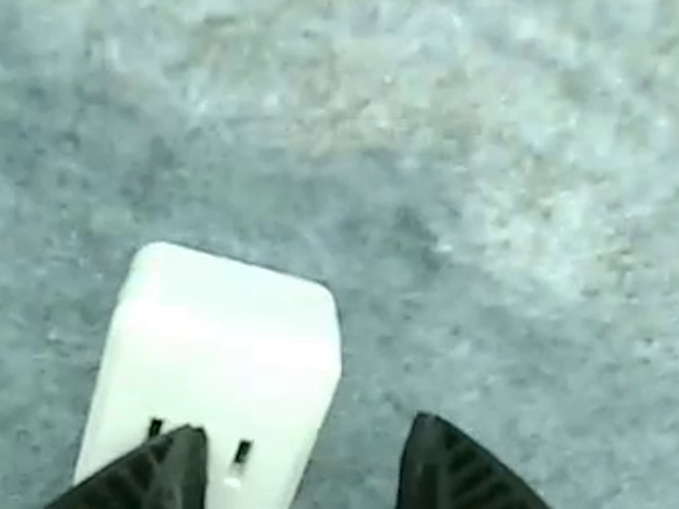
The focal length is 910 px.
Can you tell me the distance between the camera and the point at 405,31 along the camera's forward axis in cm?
11.3

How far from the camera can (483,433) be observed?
0.470 ft

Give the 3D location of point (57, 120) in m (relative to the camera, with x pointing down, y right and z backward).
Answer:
(-0.017, -0.036, -0.115)

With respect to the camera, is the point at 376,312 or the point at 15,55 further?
the point at 376,312

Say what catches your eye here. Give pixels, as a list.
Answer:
- white two-slot outlet socket (215,368)

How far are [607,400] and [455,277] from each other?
1.30 inches

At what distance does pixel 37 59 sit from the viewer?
0.364 ft

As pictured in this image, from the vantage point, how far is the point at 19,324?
12.9cm

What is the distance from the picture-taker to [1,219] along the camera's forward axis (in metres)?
0.121

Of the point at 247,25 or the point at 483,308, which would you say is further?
the point at 483,308

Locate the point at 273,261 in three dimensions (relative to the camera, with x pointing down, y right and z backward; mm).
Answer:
(1, -9, -126)

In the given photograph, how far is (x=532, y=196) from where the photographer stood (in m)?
0.125

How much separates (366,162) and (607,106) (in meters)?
0.031

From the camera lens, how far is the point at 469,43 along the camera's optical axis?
0.374ft

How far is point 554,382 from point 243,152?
59 millimetres

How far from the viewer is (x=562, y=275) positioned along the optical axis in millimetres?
131
